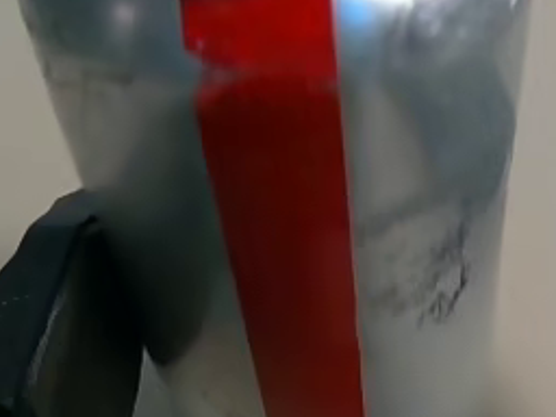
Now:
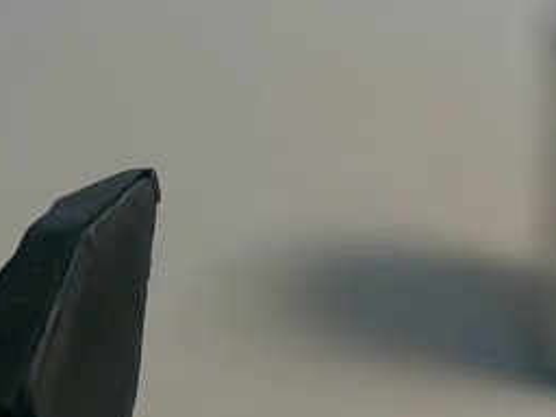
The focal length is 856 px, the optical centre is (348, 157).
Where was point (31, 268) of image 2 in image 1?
on the gripper
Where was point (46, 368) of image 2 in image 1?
on the gripper
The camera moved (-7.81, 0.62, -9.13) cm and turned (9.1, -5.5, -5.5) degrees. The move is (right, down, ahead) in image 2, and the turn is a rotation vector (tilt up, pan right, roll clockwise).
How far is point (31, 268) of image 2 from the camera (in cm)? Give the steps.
In image 1: it moves with the camera, so can't triangulate
Depth ≈ 9.2 cm
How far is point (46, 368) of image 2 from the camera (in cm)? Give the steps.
In image 1: it moves with the camera, so can't triangulate
Depth ≈ 8.0 cm
